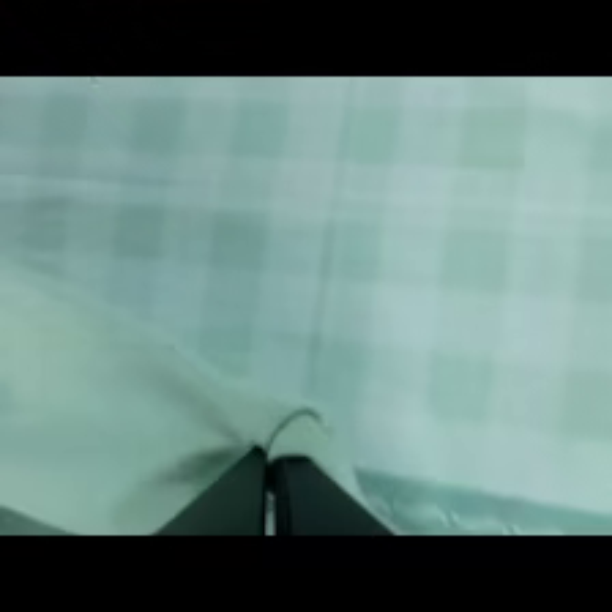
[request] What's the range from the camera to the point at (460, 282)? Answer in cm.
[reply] 41.1
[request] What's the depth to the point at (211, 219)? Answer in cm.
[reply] 45.4
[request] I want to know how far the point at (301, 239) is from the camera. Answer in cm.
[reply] 43.9
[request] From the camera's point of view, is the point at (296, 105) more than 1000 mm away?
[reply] Nope.
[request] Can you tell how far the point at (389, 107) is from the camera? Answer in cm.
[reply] 43.1
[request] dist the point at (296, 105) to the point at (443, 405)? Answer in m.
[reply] 0.234
